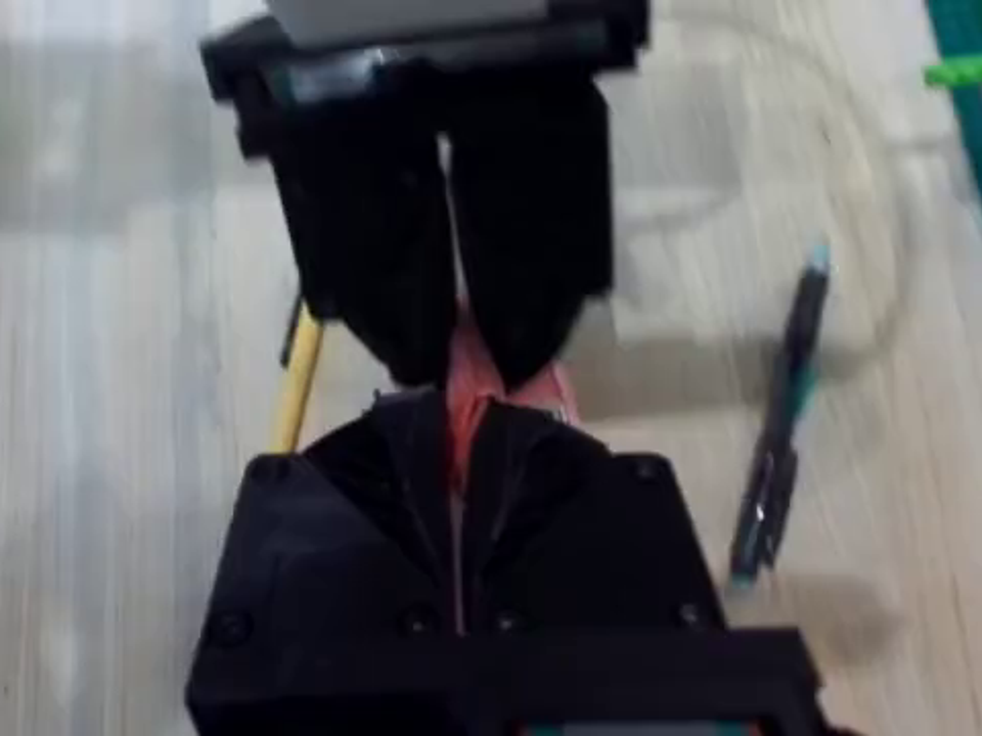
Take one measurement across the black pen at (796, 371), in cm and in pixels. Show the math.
Physical size ≈ 14.6 cm
Edges: (747, 585), (825, 247)
Size in the image = sqrt((825 - 747)^2 + (585 - 247)^2) = 347 px
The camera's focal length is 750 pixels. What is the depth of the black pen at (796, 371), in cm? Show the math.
Depth = focal length * physical size / size in the image = 750 * 14.6 / 347 = 31.6 cm
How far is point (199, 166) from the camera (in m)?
0.370
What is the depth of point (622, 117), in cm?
34.7
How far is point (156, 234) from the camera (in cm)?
36.5
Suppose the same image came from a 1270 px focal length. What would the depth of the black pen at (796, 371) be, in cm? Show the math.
Depth = focal length * physical size / size in the image = 1270 * 14.6 / 347 = 53.4 cm
